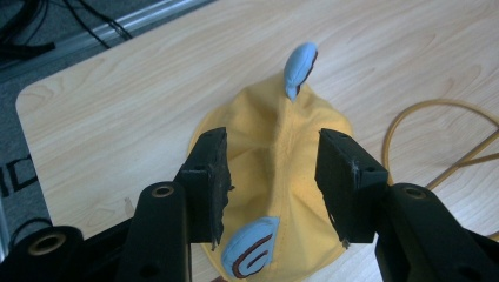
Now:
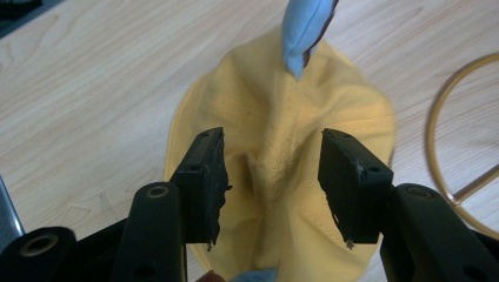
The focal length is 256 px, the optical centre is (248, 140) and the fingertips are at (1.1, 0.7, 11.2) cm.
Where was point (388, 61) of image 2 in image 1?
[353, 103]
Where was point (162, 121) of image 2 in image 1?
[182, 141]
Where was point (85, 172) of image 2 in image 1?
[114, 179]
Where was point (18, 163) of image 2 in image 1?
[55, 171]
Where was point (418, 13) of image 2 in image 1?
[372, 72]
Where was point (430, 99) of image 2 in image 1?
[383, 131]
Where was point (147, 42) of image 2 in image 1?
[174, 81]
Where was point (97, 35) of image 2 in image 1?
[134, 74]
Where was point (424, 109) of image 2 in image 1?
[380, 138]
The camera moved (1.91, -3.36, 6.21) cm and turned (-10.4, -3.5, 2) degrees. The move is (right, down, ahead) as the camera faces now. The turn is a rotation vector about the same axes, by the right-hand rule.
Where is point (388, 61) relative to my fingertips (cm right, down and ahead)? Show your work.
Same point in image 1: (353, 103)
Lens distortion: small
Corrected for the turn = (353, 103) rotated by (10.4, 3.5, -2) degrees = (375, 48)
Shift in x = 375 − 388 = -13 px
Pixels from centre = 375 − 248 = 127 px
Depth = (focal length × move right − pixels from centre × move ahead) ÷ shift = (256 × 1.91 − 127 × 6.21) ÷ (-13) = (488.96 − 788.67) ÷ (-13) = -299.71 ÷ (-13) = 23.1 cm
Right of the camera ≈ 12.8 cm
Down from the camera ≈ -7.2 cm
Offset = (right, down, depth) − fingertips = (12.8, -7.2, 23.1) − (1.1, 0.7, 11.2) = (11.7, -7.9, 11.9) cm
Between the fingers? no
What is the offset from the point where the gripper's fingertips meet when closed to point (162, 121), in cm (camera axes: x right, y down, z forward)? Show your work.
Same point in image 1: (182, 141)
Lens distortion: small
Corrected for the turn = (182, 141) rotated by (10.4, 3.5, -2) degrees = (197, 96)
Shift in x = 197 − 162 = 35 px
Pixels from centre = 197 − 248 = -51 px
Depth = (focal length × move right − pixels from centre × move ahead) ÷ shift = (256 × 1.91 − (-51) × 6.21) ÷ 35 = (488.96 − (-316.71)) ÷ 35 = 805.67 ÷ 35 = 23.0 cm
Right of the camera = (x − centre x) × depth ÷ focal length = (162 − 248) × 23.0 ÷ 256 = -7.7 cm
Down from the camera = (y − centre y) × depth ÷ focal length = (121 − 140) × 23.0 ÷ 256 = -1.7 cm
Offset = (right, down, depth) − fingertips = (-7.7, -1.7, 23.0) − (1.1, 0.7, 11.2) = (-8.8, -2.4, 11.8) cm
Between the fingers? no
